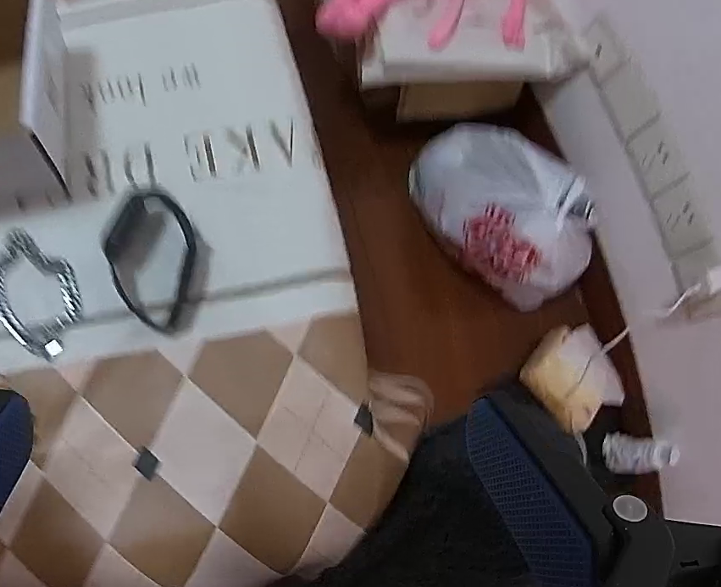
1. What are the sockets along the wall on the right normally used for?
They are used to supply electricity to plugged-in devices.
2. What's the distance to the black wristband at [156, 259] from the camera position, in cm?
About 27.7 cm.
3. i need the depth for point [579, 369]
Report lengths in cm.
About 69.4 cm.
4. Let me know the depth of the white plastic bag at [503, 212]. Report lengths in cm.
About 67.0 cm.
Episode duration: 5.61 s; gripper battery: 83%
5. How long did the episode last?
5.61 s
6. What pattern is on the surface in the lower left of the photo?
It has a pattern of brown and pale diamonds.
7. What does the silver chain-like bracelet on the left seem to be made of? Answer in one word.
Metal
